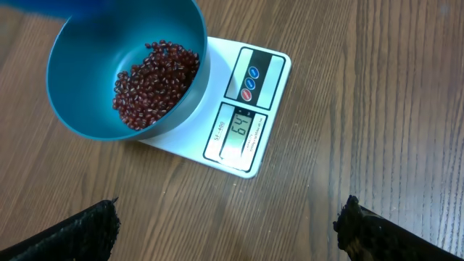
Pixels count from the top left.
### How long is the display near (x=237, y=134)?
50 mm

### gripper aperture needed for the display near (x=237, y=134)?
21 mm

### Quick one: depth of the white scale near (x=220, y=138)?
264 mm

